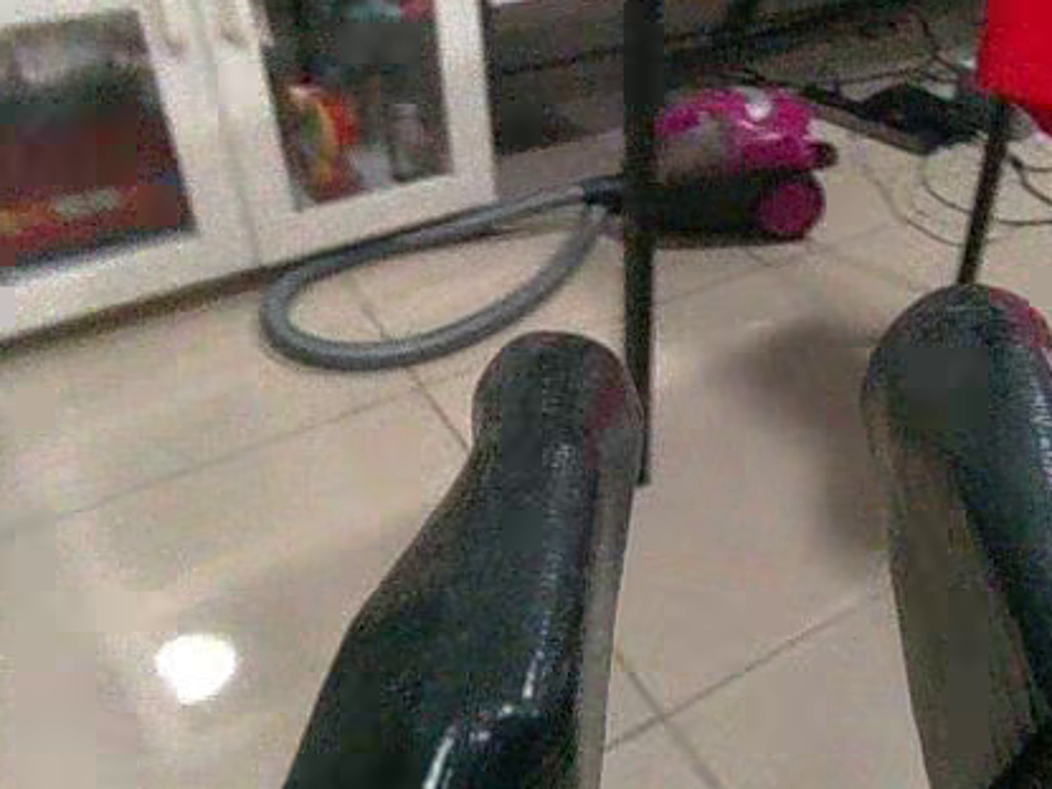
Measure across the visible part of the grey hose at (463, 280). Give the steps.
True size ≈ 45.7 cm
Edges: (268, 339), (594, 242)
Apparent size = √((594 − 268)² + (339 − 242)²) = 340 px
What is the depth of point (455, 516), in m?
0.076
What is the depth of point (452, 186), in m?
1.468
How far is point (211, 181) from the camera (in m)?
1.282
